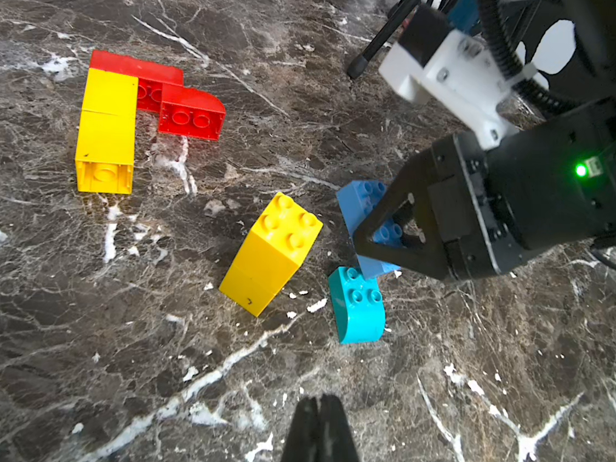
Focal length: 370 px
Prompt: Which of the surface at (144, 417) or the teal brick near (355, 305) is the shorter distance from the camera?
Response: surface at (144, 417)

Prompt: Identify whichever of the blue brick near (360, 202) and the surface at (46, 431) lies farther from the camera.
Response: blue brick near (360, 202)

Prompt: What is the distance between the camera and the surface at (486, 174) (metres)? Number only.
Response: 0.181

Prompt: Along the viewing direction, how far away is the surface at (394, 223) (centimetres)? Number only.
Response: 26.7

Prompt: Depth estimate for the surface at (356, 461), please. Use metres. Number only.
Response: 0.075

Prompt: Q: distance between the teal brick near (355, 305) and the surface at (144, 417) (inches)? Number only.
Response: 5.5

